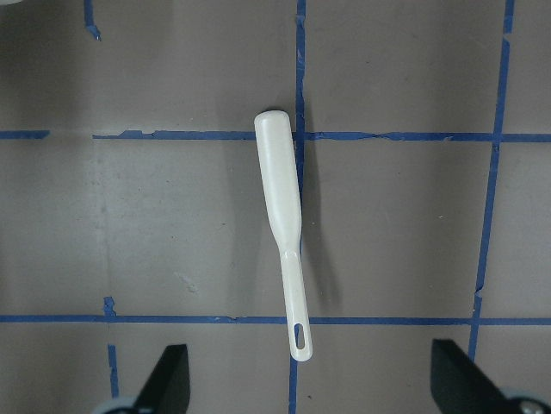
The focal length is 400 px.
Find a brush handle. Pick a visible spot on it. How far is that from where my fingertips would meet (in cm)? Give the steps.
Where the fingertips would meet: pixel (306, 351), depth ≈ 16.0 cm
Brush handle: pixel (272, 125), depth ≈ 44.1 cm
Forward = object depth − fingertip depth = 44.1 − 16.0 = 28.1 cm
Right of the fingertips ≈ -1.7 cm
Down from the fingertips ≈ -14.7 cm
Total distance = √(forward² + right² + down²) = √(28.1² + (-1.7)² + (-14.7)²) = 31.8 cm
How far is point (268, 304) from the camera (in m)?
0.524
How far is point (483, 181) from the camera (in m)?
0.491
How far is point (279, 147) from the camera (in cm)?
44.2
